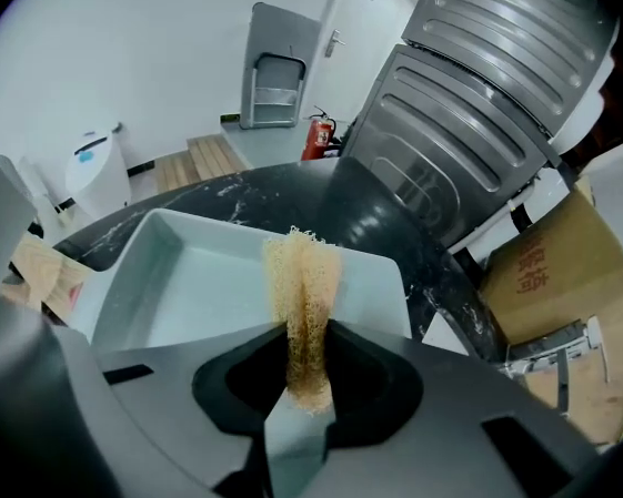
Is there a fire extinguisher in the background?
Yes, a red fire extinguisher stands near the door.
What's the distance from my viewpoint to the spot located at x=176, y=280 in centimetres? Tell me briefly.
Roughly 10.9 cm from the viewpoint.
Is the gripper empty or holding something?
Holding something
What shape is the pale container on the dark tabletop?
Rectangular with rounded corners
